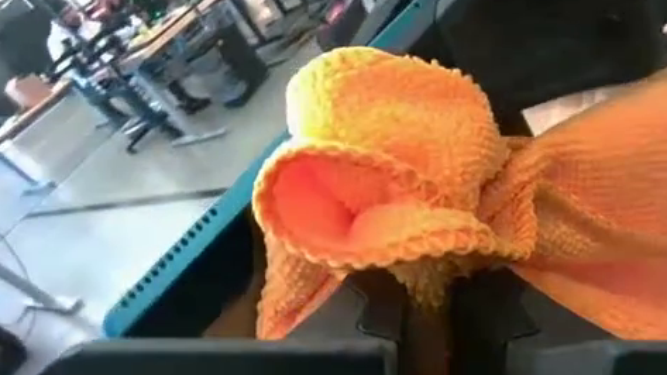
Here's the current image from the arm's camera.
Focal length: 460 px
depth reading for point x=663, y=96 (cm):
9.4
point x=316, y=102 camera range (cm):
8.9
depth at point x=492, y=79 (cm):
11.5
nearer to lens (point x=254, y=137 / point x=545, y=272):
point x=545, y=272
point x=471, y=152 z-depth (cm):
8.7
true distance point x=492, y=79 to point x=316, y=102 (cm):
5.3
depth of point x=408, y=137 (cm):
8.7
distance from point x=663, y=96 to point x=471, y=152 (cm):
4.9
